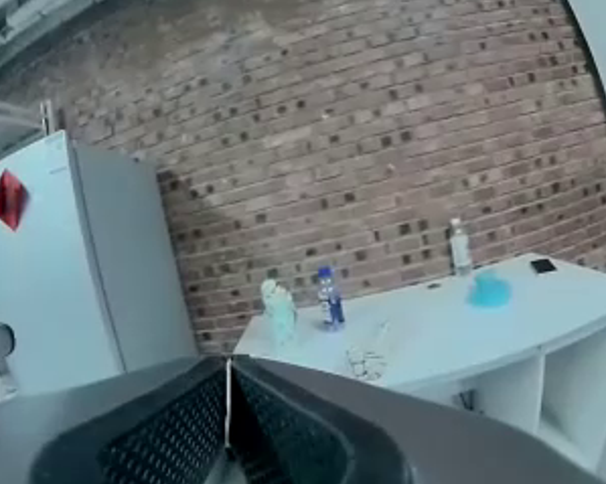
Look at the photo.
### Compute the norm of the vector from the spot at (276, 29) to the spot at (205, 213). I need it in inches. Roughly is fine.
~34 inches

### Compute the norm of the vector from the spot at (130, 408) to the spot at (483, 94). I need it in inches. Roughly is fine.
~59 inches

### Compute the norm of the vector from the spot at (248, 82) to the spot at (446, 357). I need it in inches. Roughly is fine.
~47 inches

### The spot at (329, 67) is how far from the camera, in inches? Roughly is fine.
~46 inches

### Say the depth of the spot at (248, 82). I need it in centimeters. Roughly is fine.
~117 centimeters

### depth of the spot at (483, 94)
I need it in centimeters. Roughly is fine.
~116 centimeters

